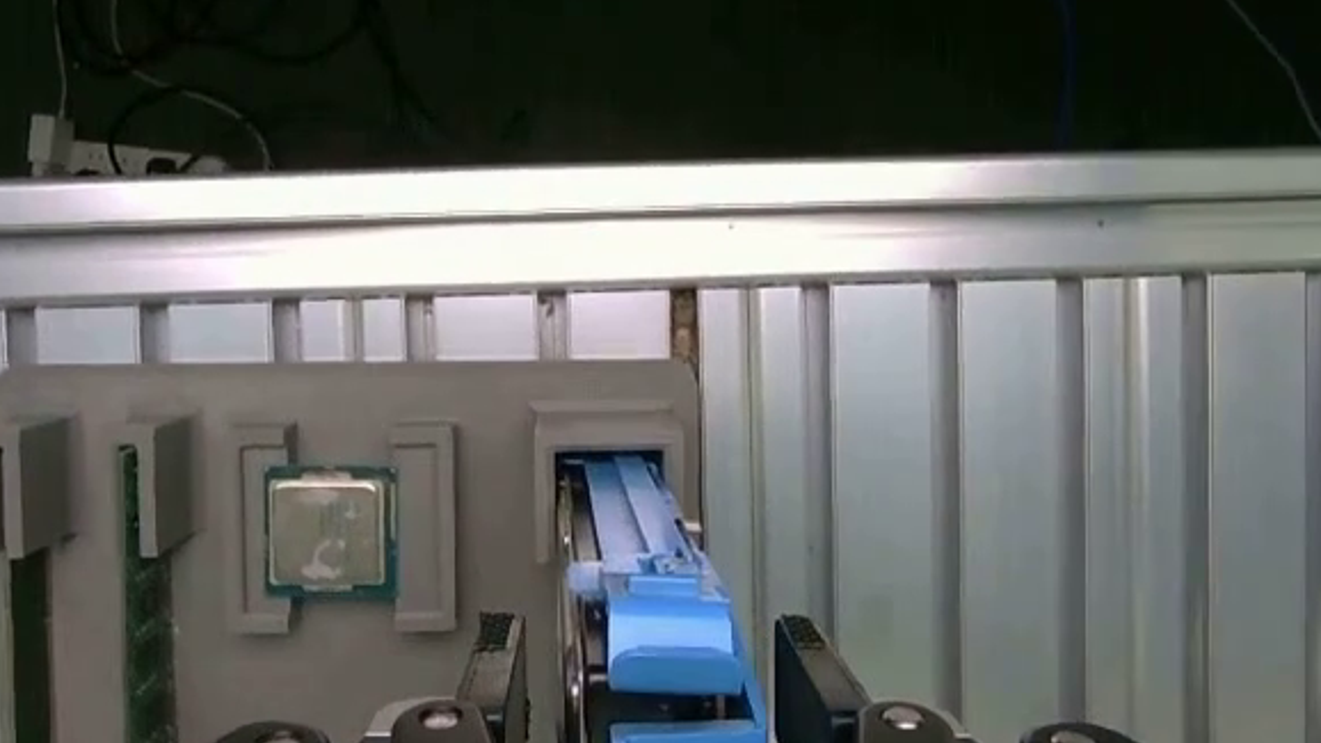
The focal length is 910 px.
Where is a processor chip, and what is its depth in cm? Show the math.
Location: (330, 533)
Edges: (263, 532), (394, 532)
Span in pixels = 394 − 263 = 131 px
Physical span ≈ 3.6 cm
Depth = focal length × physical span ÷ span in pixels = 910 × 3.6 ÷ 131 = 25.0 cm
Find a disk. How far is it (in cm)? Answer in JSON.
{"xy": [636, 531], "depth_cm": 17.8}
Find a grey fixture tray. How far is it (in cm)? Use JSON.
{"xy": [193, 405], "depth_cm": 26.2}
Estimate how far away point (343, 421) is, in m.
0.26
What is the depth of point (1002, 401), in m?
0.28
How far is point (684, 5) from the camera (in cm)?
109.7
